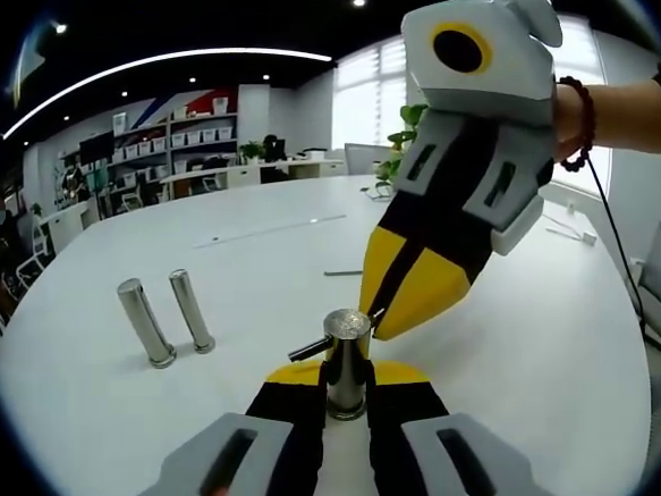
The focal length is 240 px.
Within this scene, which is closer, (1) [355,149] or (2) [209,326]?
(2) [209,326]

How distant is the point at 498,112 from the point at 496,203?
50 millimetres

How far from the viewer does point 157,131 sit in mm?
3551

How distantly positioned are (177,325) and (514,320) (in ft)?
1.007

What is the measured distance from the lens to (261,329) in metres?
0.177

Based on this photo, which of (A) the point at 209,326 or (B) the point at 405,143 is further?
(B) the point at 405,143

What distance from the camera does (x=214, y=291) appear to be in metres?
0.226

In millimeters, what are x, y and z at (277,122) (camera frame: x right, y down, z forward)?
(-1261, -2926, 4958)

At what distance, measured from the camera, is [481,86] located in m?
0.074

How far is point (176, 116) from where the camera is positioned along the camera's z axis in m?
3.664

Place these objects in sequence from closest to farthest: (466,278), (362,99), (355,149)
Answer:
1. (466,278)
2. (355,149)
3. (362,99)

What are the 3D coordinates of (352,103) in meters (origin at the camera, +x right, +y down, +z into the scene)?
(0.337, -2.433, 3.527)

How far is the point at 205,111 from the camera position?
160.68 inches

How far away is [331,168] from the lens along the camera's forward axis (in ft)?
10.578

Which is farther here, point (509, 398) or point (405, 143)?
point (405, 143)

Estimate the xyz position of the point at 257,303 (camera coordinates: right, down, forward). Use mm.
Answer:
(-67, 50, 209)

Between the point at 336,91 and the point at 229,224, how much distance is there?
174.69 inches

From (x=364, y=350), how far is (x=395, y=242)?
50mm

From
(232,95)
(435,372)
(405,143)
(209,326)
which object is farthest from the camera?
(232,95)

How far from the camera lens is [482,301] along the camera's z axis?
20.2cm

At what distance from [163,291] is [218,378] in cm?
15.0

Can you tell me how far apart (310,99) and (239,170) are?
3.121m

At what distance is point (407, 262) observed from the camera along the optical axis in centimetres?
10.7
